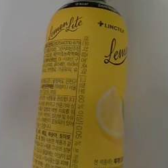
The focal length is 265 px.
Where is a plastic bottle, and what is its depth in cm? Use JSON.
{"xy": [80, 133], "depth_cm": 16.3}
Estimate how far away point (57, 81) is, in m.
0.175
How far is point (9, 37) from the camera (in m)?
0.256
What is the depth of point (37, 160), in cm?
17.2
